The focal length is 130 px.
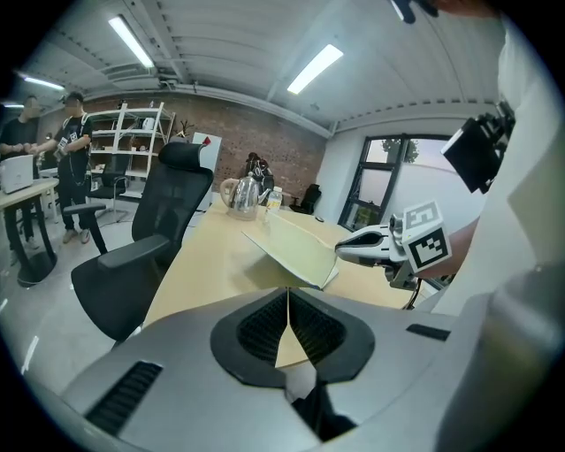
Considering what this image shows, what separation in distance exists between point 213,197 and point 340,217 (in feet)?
9.702

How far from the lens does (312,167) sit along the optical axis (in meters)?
3.398

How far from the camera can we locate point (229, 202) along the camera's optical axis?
0.635 meters

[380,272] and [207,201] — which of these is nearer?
[380,272]

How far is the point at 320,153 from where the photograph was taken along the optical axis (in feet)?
10.899

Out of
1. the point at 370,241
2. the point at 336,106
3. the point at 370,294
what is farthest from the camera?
the point at 336,106

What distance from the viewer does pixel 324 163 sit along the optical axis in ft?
10.964

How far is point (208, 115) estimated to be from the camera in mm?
2145

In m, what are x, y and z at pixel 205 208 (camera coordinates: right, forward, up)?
(-1.489, 2.374, 0.342)

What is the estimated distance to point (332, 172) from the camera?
3004 mm

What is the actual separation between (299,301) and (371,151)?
3.372 m

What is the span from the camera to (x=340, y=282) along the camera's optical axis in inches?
15.06

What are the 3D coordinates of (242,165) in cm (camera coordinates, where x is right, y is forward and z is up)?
(-90.4, 282.0, 136.7)

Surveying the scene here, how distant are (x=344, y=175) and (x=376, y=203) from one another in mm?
906

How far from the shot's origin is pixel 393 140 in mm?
1862

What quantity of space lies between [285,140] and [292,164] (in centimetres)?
61.2

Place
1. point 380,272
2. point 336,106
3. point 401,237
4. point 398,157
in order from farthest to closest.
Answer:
point 336,106, point 398,157, point 380,272, point 401,237

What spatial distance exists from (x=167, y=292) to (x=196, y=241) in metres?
0.200

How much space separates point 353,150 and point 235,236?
310.6 cm

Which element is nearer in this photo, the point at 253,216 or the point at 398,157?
the point at 253,216

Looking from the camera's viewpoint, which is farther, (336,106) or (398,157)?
(336,106)

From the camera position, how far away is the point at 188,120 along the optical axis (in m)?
2.040

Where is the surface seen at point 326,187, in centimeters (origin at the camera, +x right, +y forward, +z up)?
(109.6, 315.7, 94.6)
